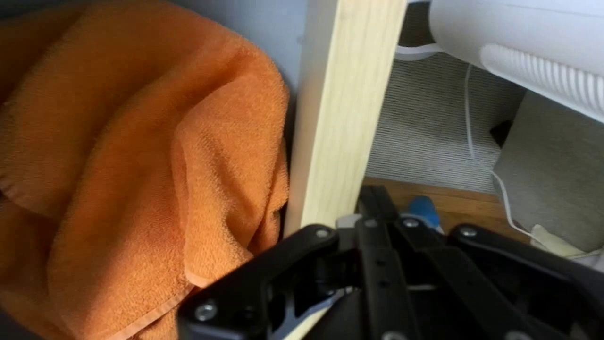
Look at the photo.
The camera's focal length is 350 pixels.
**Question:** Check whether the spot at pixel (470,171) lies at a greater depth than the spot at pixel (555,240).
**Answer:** yes

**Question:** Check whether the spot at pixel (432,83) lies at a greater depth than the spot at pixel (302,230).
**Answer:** yes

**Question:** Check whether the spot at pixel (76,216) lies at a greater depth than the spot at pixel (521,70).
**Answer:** no

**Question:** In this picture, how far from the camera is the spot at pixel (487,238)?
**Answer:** 4.5 inches

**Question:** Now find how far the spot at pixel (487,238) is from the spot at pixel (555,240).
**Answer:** 23.0 inches

